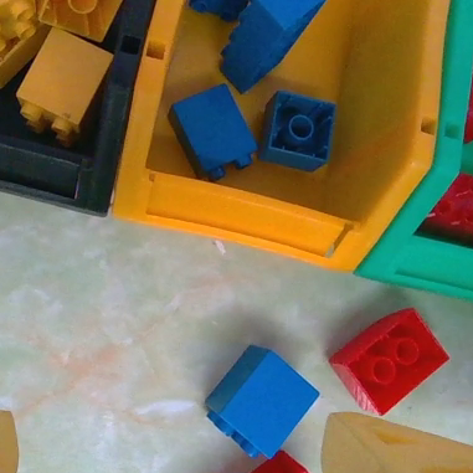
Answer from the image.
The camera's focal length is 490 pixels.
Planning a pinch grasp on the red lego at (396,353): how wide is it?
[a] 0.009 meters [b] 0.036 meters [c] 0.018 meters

[b]

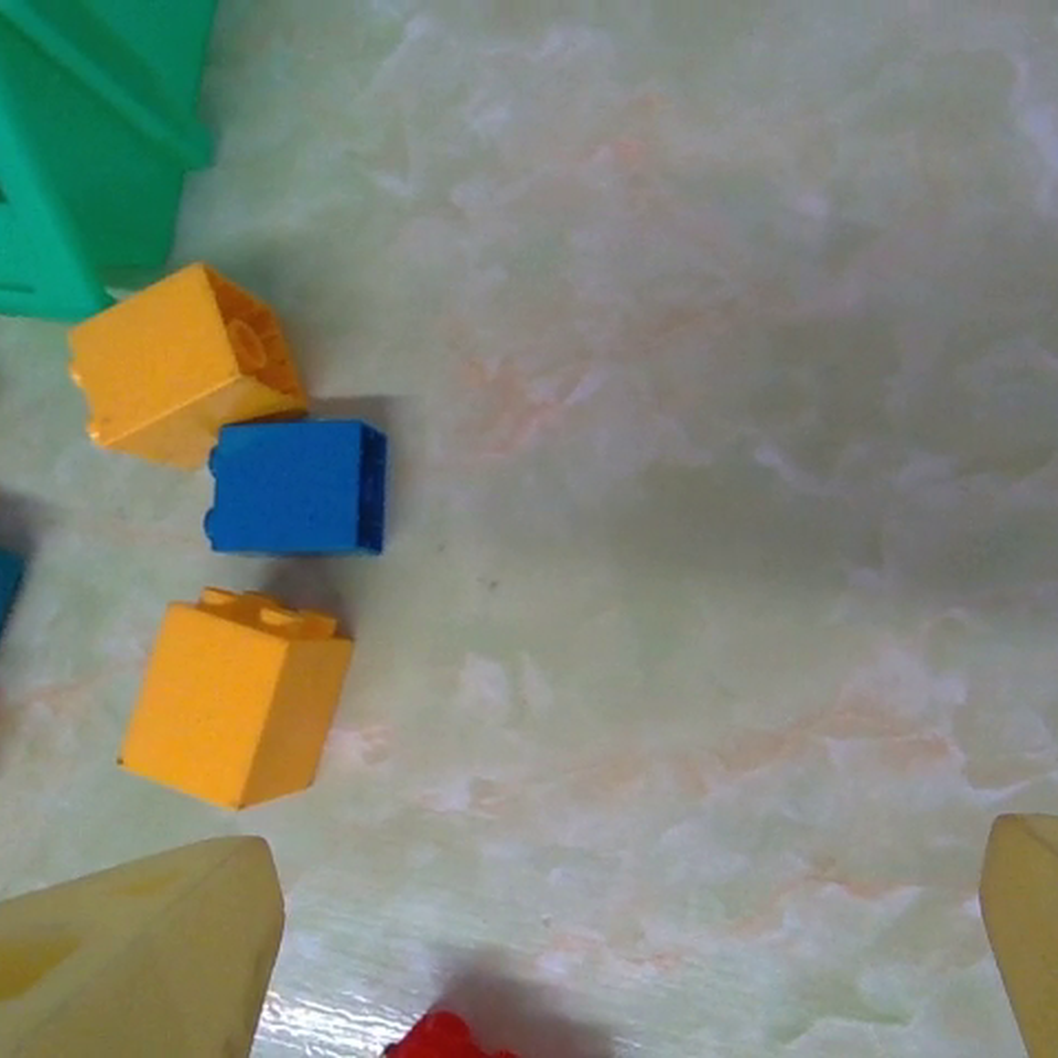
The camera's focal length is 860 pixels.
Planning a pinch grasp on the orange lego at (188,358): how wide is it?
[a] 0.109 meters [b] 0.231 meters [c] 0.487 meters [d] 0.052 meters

[d]

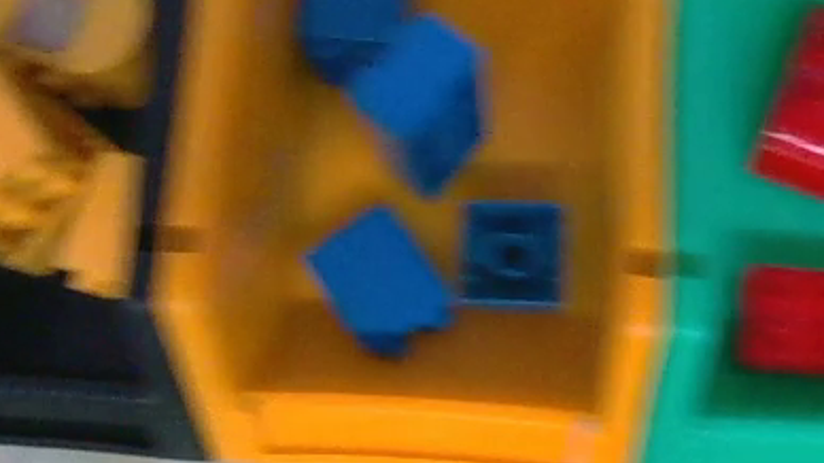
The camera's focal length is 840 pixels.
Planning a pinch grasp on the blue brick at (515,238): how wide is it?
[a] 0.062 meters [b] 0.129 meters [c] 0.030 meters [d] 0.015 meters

[c]

